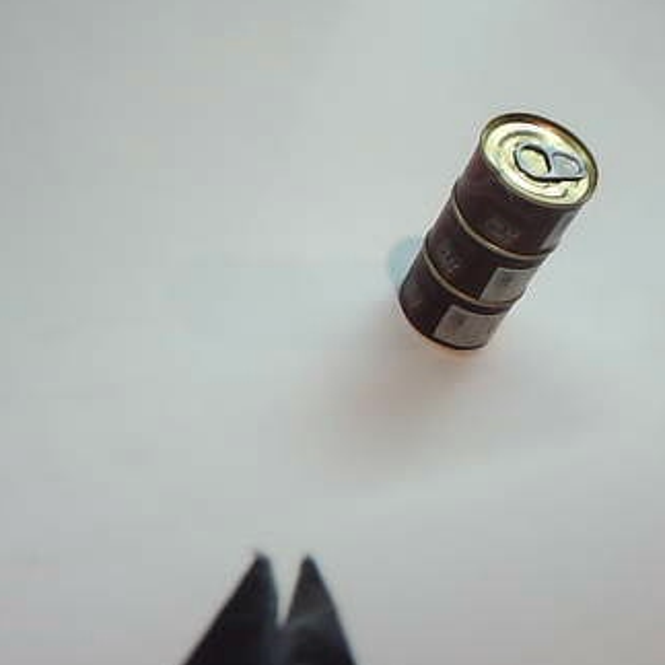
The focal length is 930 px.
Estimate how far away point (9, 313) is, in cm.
38.1
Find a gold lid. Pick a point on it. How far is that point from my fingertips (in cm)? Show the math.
Where the fingertips would meet: at (282, 595), depth ≈ 9.5 cm
Gold lid: at (536, 157), depth ≈ 39.8 cm
Ahead = object depth − fingertip depth = 39.8 − 9.5 = 30.3 cm
Right of the fingertips ≈ 7.9 cm
Down from the fingertips ≈ -6.5 cm
Total distance = √(ahead² + right² + down²) = √(30.3² + 7.9² + (-6.5)²) = 32.0 cm
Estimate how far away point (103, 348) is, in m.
0.384
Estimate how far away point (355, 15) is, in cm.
63.6
